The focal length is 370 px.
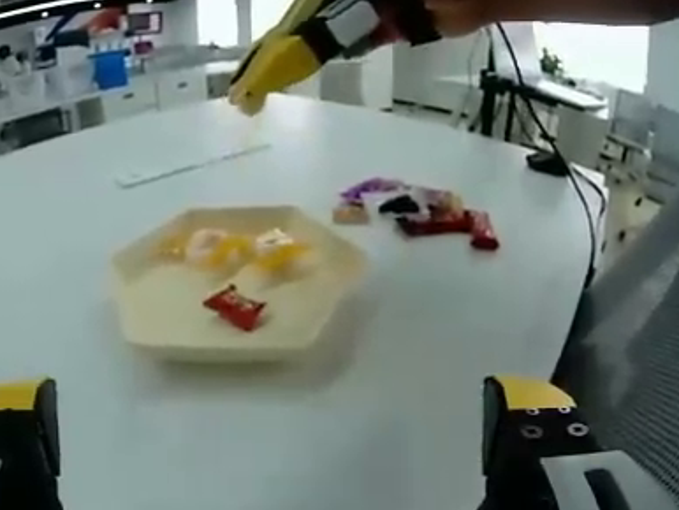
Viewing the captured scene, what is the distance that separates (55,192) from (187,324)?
0.444 meters

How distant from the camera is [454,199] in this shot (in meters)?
0.463

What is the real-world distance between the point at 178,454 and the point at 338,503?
0.095m

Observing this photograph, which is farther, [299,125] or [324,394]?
[299,125]

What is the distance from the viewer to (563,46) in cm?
293.3

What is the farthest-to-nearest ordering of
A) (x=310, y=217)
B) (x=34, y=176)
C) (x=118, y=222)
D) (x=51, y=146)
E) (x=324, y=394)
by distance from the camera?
(x=51, y=146), (x=34, y=176), (x=118, y=222), (x=310, y=217), (x=324, y=394)

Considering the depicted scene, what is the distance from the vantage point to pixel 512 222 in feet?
1.487

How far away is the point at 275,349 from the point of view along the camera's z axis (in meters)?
0.226

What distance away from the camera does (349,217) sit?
434 millimetres

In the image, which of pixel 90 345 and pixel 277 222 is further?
pixel 277 222

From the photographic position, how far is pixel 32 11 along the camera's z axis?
3.693m

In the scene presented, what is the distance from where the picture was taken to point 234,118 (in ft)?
2.961

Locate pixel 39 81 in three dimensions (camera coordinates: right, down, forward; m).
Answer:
(-1.779, -1.044, 1.519)

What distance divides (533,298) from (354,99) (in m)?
4.155

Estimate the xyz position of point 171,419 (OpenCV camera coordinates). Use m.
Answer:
(-0.099, 0.105, 0.199)

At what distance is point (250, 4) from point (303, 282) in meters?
6.212

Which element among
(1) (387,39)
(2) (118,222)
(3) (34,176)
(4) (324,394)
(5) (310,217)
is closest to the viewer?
(4) (324,394)

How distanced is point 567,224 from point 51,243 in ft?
2.239

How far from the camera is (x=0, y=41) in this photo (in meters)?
3.482

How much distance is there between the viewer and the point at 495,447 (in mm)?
83

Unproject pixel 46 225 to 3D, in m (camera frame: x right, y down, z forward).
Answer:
(-0.390, -0.032, 0.386)

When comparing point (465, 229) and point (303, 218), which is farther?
point (465, 229)

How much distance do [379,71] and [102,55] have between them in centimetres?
330.0
